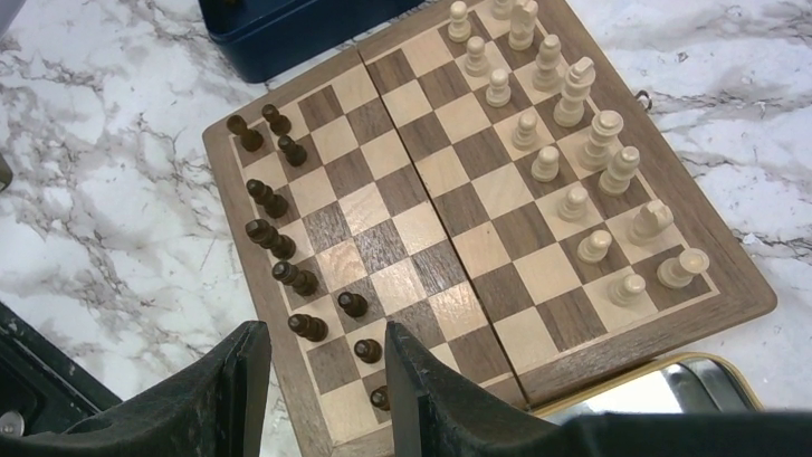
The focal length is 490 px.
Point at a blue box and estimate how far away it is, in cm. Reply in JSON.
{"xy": [268, 34], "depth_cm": 37.8}
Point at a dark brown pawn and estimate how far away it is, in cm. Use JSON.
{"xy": [268, 200], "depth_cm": 34.0}
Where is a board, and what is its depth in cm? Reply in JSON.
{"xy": [423, 226], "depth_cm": 32.6}
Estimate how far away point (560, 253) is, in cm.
29.8
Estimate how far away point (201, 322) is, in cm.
38.7
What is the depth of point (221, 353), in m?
0.114
